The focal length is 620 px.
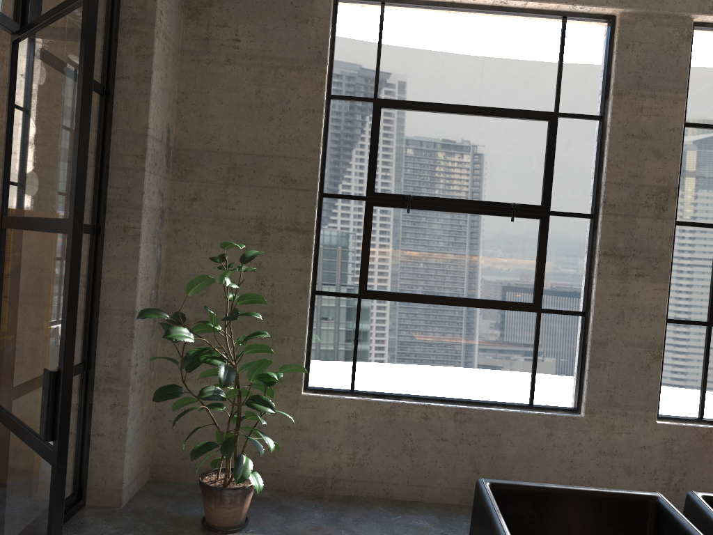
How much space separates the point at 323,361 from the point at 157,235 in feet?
4.24

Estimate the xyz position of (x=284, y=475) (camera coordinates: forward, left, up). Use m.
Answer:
(3.91, 0.46, -1.32)

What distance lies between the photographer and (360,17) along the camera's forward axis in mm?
3915

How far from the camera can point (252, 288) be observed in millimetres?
3888

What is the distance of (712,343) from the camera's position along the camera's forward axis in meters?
3.95

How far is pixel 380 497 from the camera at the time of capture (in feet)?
12.8

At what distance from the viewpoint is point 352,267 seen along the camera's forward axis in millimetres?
3953

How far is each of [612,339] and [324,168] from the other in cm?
211

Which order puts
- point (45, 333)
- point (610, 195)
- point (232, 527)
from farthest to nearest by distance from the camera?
point (610, 195)
point (232, 527)
point (45, 333)

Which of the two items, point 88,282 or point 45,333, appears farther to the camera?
point 88,282

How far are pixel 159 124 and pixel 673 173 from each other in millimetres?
3148

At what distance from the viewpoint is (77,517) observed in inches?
131

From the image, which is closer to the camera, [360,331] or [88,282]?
[88,282]

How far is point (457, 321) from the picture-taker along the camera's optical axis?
3959 mm

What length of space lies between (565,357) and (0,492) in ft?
10.3

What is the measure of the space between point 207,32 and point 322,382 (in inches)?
91.4

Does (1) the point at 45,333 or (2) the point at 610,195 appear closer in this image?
(1) the point at 45,333

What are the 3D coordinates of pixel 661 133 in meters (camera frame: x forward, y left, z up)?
(3.85, -1.90, 0.84)

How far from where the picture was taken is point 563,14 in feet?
12.7

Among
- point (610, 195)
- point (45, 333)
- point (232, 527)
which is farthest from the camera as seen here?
point (610, 195)

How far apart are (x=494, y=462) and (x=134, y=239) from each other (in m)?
2.57

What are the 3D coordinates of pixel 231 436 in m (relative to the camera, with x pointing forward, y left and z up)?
(3.54, 0.72, -0.97)

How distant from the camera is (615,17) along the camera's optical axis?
3.88m
